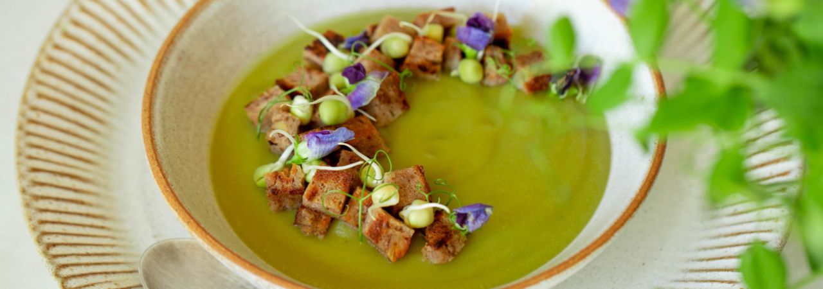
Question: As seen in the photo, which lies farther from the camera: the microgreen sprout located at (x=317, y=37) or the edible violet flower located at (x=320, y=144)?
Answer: microgreen sprout

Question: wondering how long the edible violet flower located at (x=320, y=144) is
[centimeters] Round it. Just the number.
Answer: 2

